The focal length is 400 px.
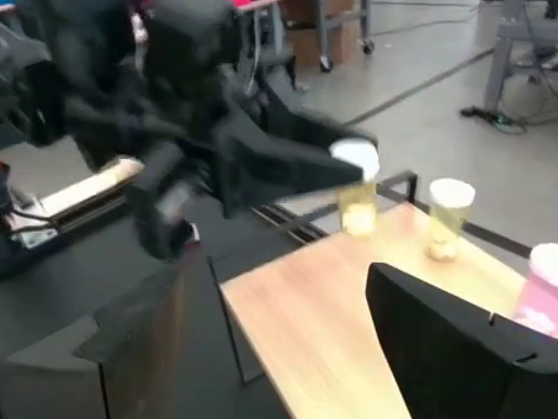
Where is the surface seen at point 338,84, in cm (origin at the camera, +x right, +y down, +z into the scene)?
(47.0, -102.0, 332.2)

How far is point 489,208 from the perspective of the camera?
1914 millimetres

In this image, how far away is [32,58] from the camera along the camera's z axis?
0.25m

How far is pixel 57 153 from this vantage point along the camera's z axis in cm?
291.8

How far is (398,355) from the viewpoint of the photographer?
0.303ft

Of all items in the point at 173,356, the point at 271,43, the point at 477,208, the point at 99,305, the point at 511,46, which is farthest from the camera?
the point at 271,43

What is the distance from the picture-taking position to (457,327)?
0.07 metres

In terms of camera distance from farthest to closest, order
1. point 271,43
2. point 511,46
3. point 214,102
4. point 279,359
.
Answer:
1. point 271,43
2. point 511,46
3. point 279,359
4. point 214,102

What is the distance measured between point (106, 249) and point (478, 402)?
625 mm

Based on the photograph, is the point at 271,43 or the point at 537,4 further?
the point at 271,43

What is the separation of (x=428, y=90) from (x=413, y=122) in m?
0.52

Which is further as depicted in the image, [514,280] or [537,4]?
[537,4]

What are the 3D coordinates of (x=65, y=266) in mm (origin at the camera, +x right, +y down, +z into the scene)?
(-332, 89, 587)

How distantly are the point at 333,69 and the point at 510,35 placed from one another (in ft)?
5.02

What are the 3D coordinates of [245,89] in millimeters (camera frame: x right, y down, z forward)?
(-22, -77, 256)

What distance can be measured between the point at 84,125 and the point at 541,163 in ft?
7.79

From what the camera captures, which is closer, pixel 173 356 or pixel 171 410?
pixel 173 356

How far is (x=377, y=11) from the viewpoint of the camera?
186.49 inches

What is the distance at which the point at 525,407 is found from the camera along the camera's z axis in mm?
59

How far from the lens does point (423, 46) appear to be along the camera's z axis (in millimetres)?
3773

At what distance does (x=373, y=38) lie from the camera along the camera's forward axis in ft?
13.42

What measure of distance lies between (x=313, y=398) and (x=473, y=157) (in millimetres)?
2284

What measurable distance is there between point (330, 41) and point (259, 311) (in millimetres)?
3596
